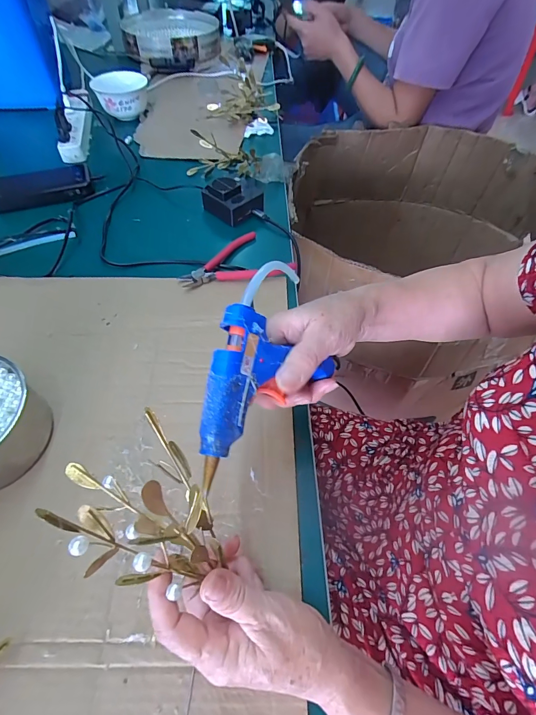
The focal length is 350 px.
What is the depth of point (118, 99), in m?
0.77
